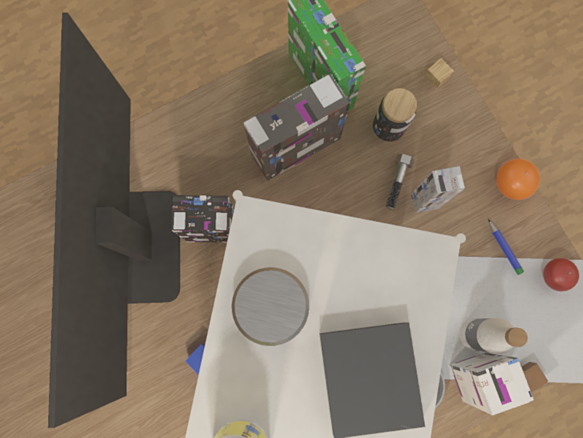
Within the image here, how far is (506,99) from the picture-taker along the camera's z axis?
2167 mm

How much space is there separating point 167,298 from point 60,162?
0.445 m

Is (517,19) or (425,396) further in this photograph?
(517,19)

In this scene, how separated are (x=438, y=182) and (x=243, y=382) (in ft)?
1.723

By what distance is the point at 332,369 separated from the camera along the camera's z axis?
666 mm

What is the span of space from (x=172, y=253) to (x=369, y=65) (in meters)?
0.555

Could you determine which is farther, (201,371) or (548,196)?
(548,196)

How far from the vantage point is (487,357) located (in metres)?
1.118

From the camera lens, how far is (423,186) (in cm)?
112.6

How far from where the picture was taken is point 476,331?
108.5cm

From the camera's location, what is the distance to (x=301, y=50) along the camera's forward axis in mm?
1175

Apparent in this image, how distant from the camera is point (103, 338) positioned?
97.6 cm

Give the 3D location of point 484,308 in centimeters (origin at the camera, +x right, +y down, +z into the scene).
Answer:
(37.4, 17.3, 120.0)

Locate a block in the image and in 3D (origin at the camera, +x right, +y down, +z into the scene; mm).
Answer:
(438, 73), at (294, -291, 1242)

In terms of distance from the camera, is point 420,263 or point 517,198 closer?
point 420,263

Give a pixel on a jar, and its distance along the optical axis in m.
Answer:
[394, 114], 1.131 m

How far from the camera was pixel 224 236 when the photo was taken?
1142mm

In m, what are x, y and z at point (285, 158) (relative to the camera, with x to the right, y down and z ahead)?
(-0.012, -0.112, 1.159)

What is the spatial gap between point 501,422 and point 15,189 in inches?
63.04
